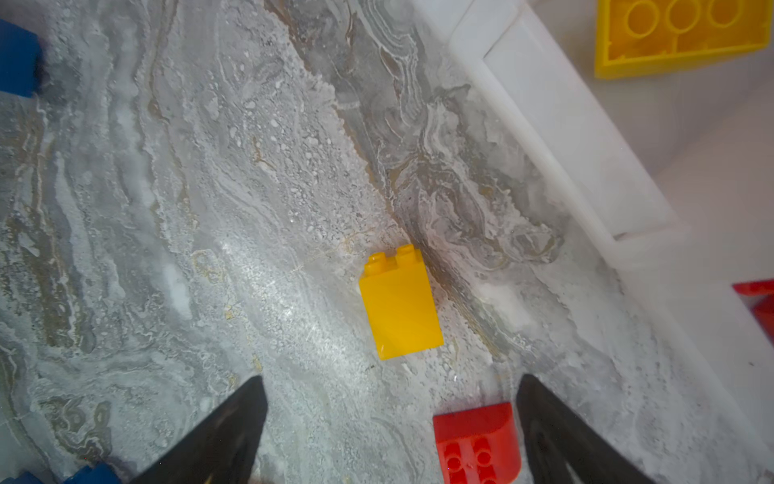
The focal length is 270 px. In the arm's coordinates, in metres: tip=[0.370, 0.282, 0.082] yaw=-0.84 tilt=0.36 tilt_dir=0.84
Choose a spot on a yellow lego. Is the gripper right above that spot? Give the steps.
Yellow lego: pixel (400, 304)
Spot straight below the gripper: (389, 341)
Offset right in the image ≈ 0.005 m
Offset up in the image ≈ 0.017 m
Image right, in the arm's axes = (cos(yaw), sin(yaw)) = (cos(-0.84), sin(-0.84)) = (0.667, -0.745)
Image up, in the arm's axes = (-sin(yaw), cos(yaw)) = (0.745, 0.667)
Move = offset right · image right + offset up · image up = 0.005 · (0.667, -0.745) + 0.017 · (0.745, 0.667) = (0.016, 0.008) m
New position = tip + move = (0.370, 0.282) + (0.016, 0.008) = (0.386, 0.290) m
Distance to move = √(0.016² + 0.008²) = 0.018 m
Lined up (within 0.02 m)? 0.018 < 0.02, so yes
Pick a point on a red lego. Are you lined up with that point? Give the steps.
Red lego: pixel (477, 444)
Spot straight below the gripper: (389, 341)
Offset right in the image ≈ 0.047 m
Offset up in the image ≈ -0.062 m
Image right, in the arm's axes = (cos(yaw), sin(yaw)) = (cos(-0.84), sin(-0.84)) = (0.667, -0.745)
Image up, in the arm's axes = (-sin(yaw), cos(yaw)) = (0.745, 0.667)
Move = offset right · image right + offset up · image up = 0.047 · (0.667, -0.745) + (-0.062) · (0.745, 0.667) = (-0.015, -0.076) m
New position = tip + move = (0.370, 0.282) + (-0.015, -0.076) = (0.355, 0.206) m
Distance to move = √((-0.015)² + (-0.076)²) = 0.077 m
Lined up (within 0.02 m)? 0.077 ≥ 0.02, so no
